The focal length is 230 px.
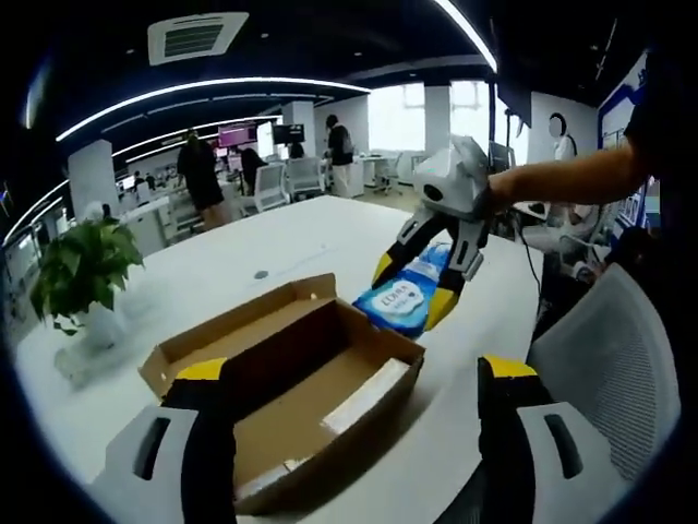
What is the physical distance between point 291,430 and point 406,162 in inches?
219.85

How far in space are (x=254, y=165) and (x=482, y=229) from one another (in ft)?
9.14

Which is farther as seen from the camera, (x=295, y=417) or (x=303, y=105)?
(x=303, y=105)

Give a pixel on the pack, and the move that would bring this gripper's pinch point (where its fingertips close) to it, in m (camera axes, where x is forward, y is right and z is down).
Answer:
(401, 297), offset (0.297, 0.085, 0.019)

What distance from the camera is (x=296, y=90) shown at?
15.430 feet

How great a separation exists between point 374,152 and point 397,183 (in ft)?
4.18

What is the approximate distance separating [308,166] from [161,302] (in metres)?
3.25

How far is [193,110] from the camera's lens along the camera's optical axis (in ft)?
12.01

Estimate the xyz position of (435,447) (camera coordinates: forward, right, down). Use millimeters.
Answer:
(198, 94, 225)

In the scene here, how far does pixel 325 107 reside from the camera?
613.1cm

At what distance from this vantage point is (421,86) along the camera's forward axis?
164.58 inches

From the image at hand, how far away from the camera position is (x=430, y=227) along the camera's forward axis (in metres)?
0.27

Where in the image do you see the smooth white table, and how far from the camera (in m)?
(273, 255), 0.659 m

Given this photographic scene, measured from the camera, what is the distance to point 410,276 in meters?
0.48

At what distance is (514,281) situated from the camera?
0.49 metres

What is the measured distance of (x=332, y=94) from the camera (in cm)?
552.9

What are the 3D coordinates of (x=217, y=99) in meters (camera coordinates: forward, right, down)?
(3.595, -3.209, -3.674)

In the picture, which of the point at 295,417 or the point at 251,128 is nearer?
the point at 295,417

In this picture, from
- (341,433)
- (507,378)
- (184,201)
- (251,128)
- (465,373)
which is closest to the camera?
(507,378)
